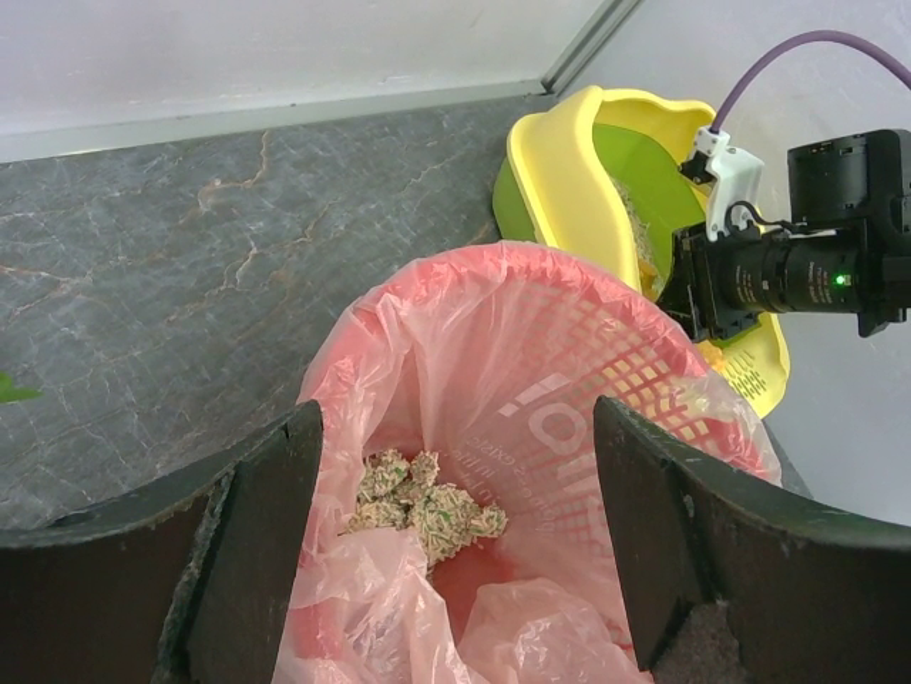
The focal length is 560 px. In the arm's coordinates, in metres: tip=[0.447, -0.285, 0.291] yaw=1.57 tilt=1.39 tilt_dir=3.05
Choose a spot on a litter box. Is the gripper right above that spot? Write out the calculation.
Litter box: pixel (558, 200)
Spot straight below the gripper: (370, 479)
Offset right in the image ≈ 0.182 m
Offset up in the image ≈ 0.294 m
Image right, in the arm's axes = (cos(yaw), sin(yaw)) = (cos(1.57), sin(1.57)) = (0.001, 1.000)
Image up, in the arm's axes = (-sin(yaw), cos(yaw)) = (-1.000, 0.001)
Move = offset right × image right + offset up × image up = 0.182 × (0.001, 1.000) + 0.294 × (-1.000, 0.001) = (-0.294, 0.182) m
Goal = tip + move = (0.447, -0.285) + (-0.294, 0.182) = (0.153, -0.103) m
Distance to move = √((-0.294)² + 0.182²) = 0.346 m
Lined up (within 0.02 m)? 0.346 ≥ 0.02, so no
